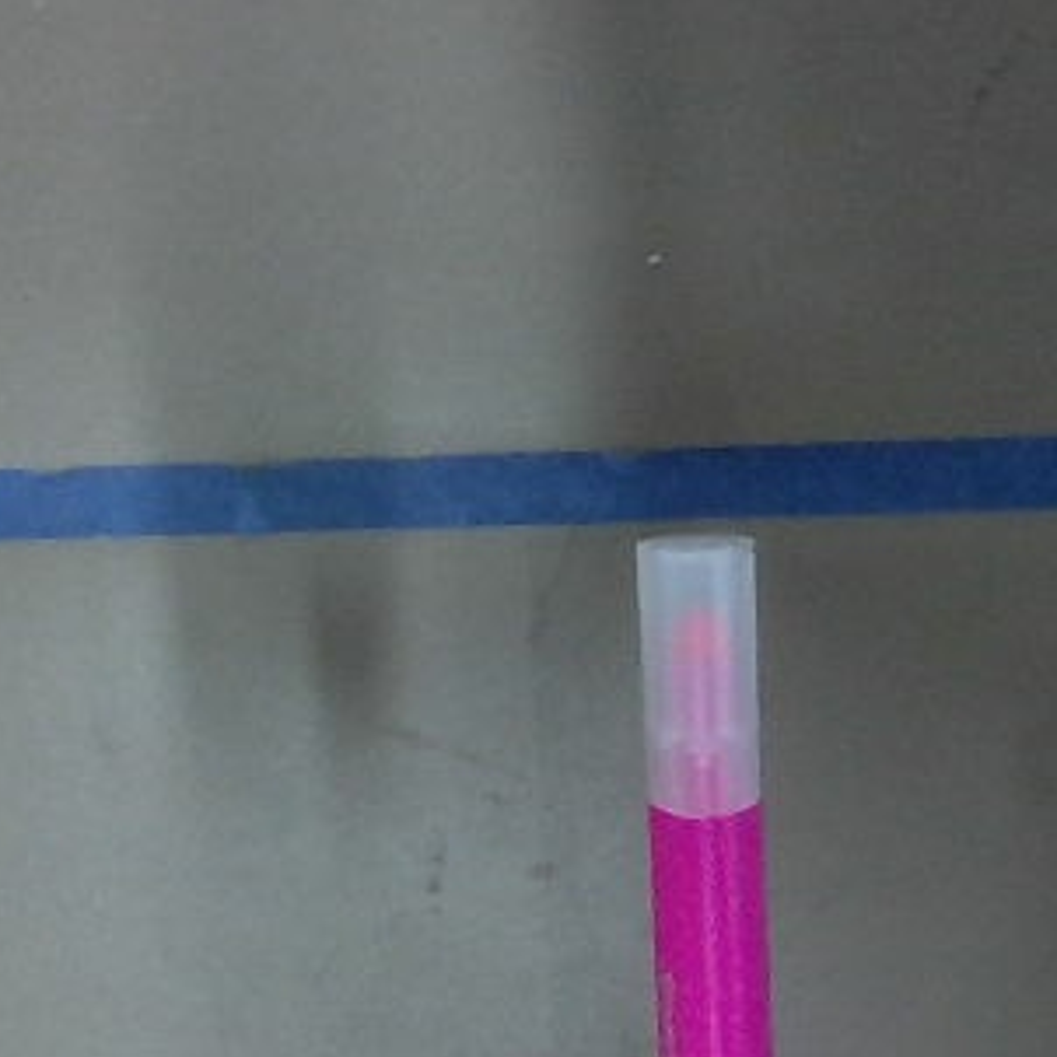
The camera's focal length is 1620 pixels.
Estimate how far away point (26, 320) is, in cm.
21.3
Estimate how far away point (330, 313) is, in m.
0.210
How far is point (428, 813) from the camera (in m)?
0.221
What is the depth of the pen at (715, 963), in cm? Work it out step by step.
Real span ≈ 1.4 cm
Edges: (655, 966), (764, 962)
Span in the image = √((764 - 655)² + (966 - 962)²) = 109 px
Distance = focal length · real span / span in the image = 1620 · 1.4 / 109 = 20.8 cm
